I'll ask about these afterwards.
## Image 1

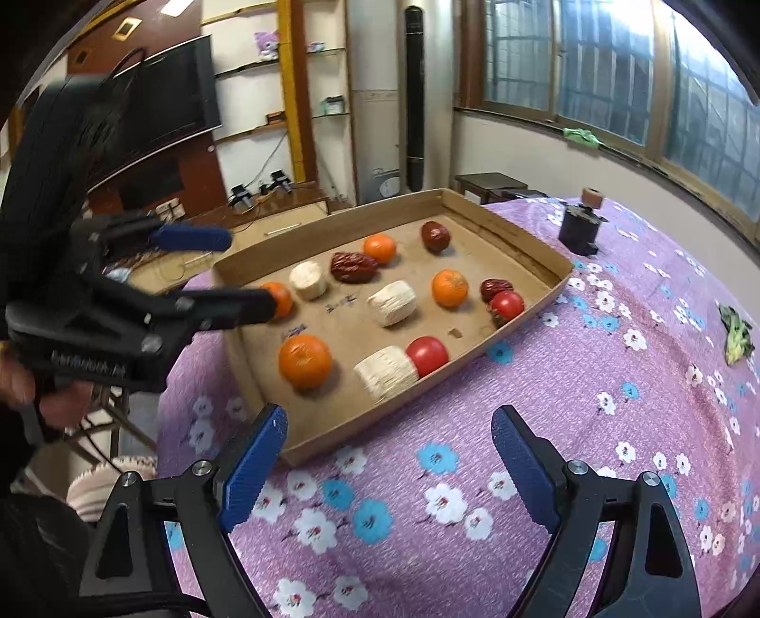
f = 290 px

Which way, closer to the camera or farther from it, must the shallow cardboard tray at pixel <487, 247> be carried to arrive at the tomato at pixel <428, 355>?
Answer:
closer
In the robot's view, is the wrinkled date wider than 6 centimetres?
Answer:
no
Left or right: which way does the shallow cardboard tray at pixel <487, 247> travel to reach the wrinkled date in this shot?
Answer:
left
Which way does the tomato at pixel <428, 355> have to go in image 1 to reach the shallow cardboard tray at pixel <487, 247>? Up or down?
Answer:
up
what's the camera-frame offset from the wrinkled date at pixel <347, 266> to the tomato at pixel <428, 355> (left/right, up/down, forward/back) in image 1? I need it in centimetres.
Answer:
6 centimetres right / 7 centimetres down / 7 centimetres back
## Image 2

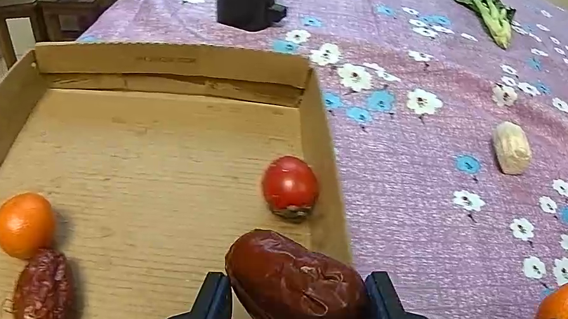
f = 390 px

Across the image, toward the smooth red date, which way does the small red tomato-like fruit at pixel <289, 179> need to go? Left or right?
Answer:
left
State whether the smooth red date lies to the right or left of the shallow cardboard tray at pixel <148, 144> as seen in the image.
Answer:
left
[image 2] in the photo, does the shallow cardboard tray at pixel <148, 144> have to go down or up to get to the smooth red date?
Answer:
down
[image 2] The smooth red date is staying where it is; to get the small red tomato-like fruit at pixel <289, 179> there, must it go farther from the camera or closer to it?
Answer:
closer
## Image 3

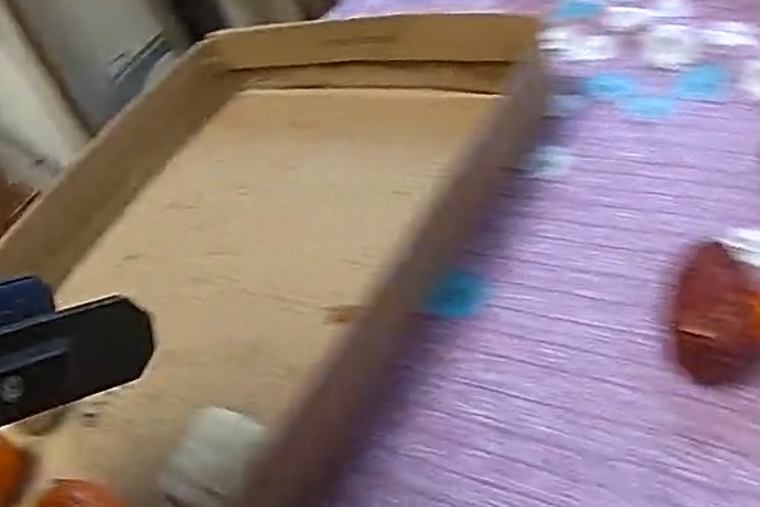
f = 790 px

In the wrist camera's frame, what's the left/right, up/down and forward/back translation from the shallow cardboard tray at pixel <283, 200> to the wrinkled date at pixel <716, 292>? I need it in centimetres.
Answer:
15 centimetres right / 5 centimetres down / 12 centimetres back
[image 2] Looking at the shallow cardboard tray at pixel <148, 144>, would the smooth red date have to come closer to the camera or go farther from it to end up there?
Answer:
farther
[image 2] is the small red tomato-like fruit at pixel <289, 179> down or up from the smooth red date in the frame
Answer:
up
